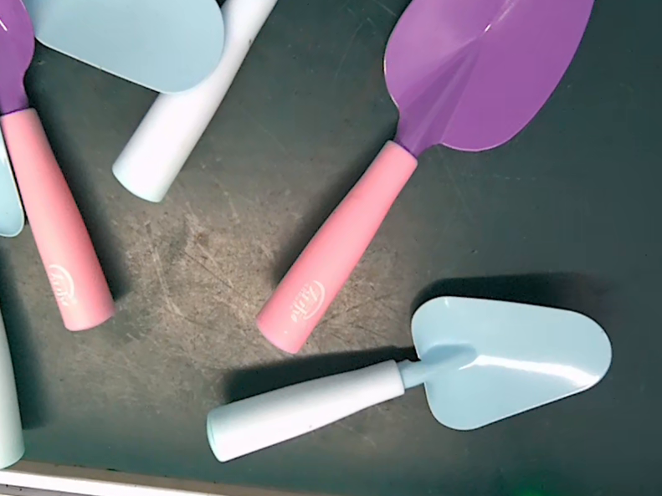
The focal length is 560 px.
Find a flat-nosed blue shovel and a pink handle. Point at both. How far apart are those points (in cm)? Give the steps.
Flat-nosed blue shovel: pixel (505, 357), depth ~ 28.1 cm
Pink handle: pixel (321, 270), depth ~ 25.7 cm
Gap across the image ~ 10.2 cm
Depth gap = 28.1 - 25.7 = 2.4 cm
Distance = sqrt(gap across the image**2 + depth gap**2) = sqrt(10.2**2 + 2.4**2) = 10.5 cm
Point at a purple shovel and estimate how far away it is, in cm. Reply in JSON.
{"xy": [484, 43], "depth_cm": 24.4}
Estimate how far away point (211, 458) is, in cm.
33.0
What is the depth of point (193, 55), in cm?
23.5
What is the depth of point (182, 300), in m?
0.30
